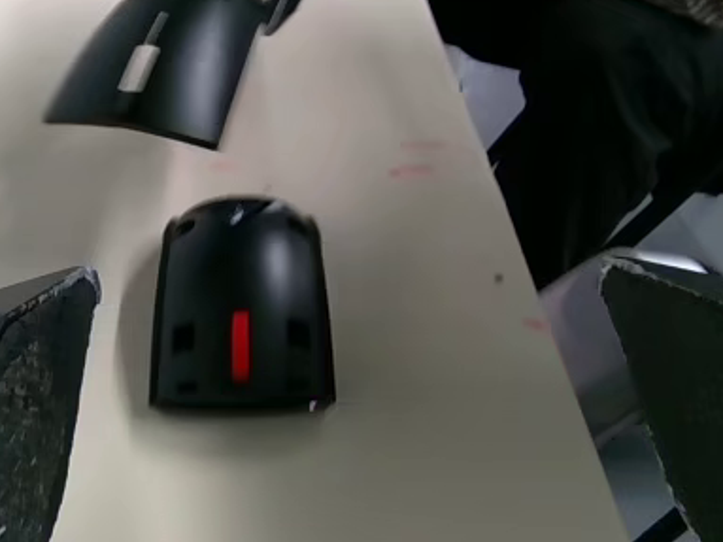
### What is the depth value of point (718,352) (cm)?
8.3 centimetres.

### From where the camera sits, does point (689,514) lie nearer than point (150,127)?
Yes.

### how far away is point (714,59) from the camera in this shot
Use cm.
84.2 centimetres.

### What distance separates point (163,465) from the camera (cm)?
22.1 centimetres.

### What distance separates point (33,491) from the camera (cm)?
7.6 centimetres.

### From the viewpoint of this shot, is point (110,382) under 60 centimetres away?
Yes.

### Give an estimate of the distance between point (110,382) and point (33,491). Use cm.
17.4 centimetres.

### Estimate, in the real 3D scene, the distance from point (163,465) to point (689,514). Use cm.
16.6 centimetres.

